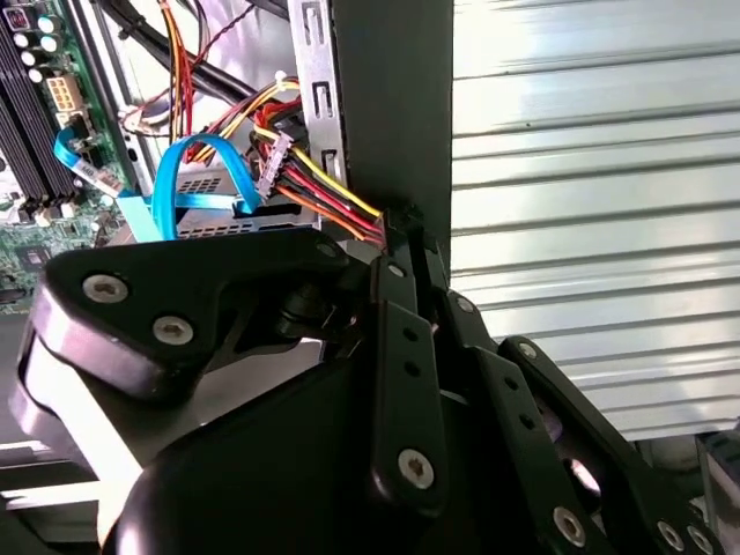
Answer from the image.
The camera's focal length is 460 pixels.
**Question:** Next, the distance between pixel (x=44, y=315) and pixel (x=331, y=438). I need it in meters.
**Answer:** 0.048 meters

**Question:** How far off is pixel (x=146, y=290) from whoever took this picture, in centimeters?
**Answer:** 7.7 centimeters

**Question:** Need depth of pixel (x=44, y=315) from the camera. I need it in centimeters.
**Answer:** 7.0 centimeters

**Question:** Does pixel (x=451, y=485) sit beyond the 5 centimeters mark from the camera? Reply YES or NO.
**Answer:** YES

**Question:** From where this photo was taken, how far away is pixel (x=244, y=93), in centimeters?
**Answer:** 24.0 centimeters

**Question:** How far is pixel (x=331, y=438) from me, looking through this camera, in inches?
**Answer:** 2.9 inches

